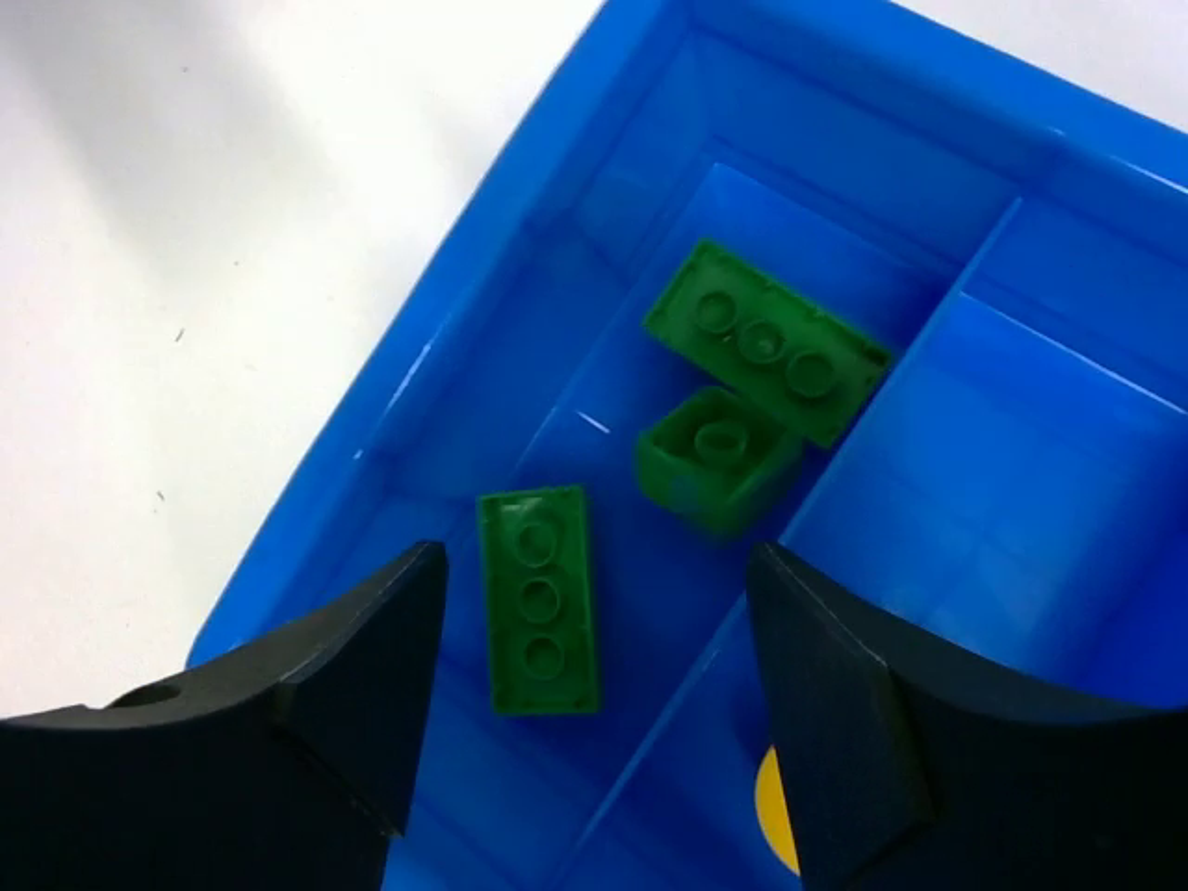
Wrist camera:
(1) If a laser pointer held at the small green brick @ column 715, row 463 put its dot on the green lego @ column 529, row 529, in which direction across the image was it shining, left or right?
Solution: Left.
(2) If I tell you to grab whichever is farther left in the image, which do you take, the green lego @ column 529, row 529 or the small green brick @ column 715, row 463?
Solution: The green lego.
